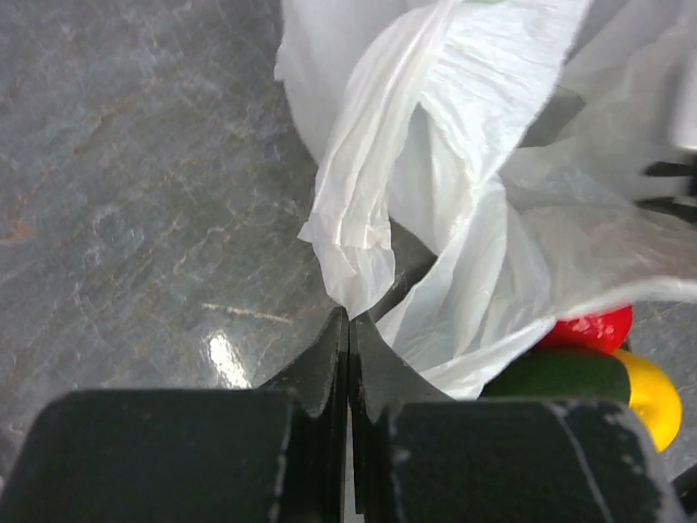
* **measured depth of the spot at pixel (197, 145):** 31.9 cm
* **the spot at pixel (219, 453) depth value:** 3.1 cm
* **the spot at pixel (162, 423) compared to the spot at pixel (175, 190), nearer:** The spot at pixel (162, 423)
* **measured depth of the spot at pixel (261, 190):** 32.6 cm
* **Euclidean distance the spot at pixel (261, 190) to the spot at pixel (162, 423):** 30.7 cm
